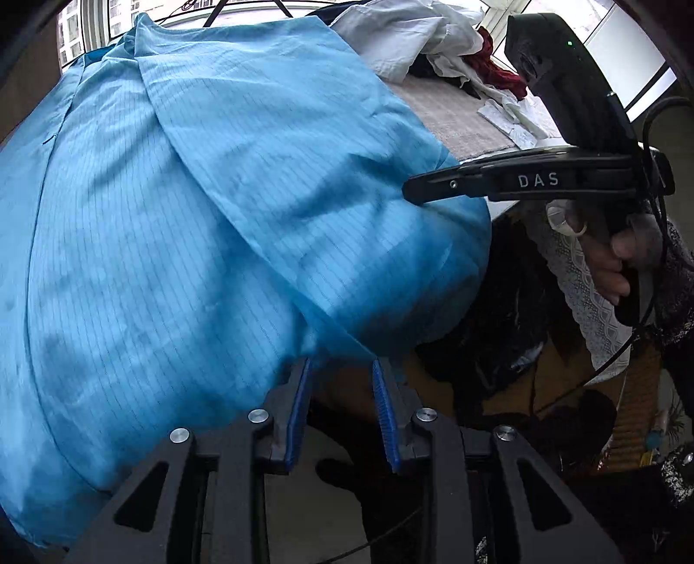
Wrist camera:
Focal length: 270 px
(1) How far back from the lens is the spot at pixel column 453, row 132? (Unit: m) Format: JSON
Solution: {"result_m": 0.269}
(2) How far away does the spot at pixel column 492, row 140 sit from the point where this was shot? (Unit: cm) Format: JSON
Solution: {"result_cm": 29.4}
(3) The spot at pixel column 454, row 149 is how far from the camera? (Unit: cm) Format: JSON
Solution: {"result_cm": 25.4}
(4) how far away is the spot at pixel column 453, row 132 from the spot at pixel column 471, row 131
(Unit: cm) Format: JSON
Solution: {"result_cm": 4.5}
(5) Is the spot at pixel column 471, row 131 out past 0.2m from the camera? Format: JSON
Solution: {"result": true}
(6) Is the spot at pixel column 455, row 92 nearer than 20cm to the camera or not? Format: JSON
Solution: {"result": false}
